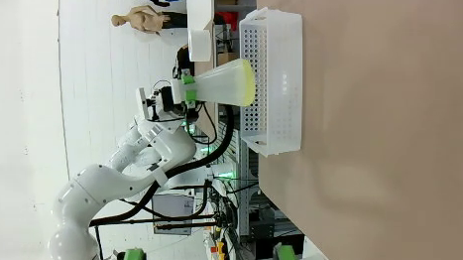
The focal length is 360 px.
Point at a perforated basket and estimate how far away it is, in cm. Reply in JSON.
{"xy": [271, 34], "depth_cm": 61.4}
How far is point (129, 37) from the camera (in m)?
4.053
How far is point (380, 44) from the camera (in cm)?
40.4
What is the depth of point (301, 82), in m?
0.657
